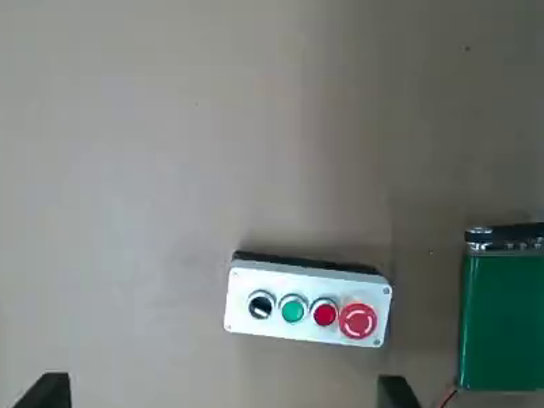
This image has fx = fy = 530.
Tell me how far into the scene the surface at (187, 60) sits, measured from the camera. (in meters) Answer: Around 0.567 meters.
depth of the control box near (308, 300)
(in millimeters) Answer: It's 545 millimeters away.
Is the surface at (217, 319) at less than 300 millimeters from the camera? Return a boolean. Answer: False
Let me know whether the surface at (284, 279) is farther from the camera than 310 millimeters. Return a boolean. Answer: True
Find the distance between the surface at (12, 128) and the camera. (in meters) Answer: Looks like 0.571 meters.
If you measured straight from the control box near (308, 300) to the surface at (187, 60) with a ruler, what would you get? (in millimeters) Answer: ~286 millimeters
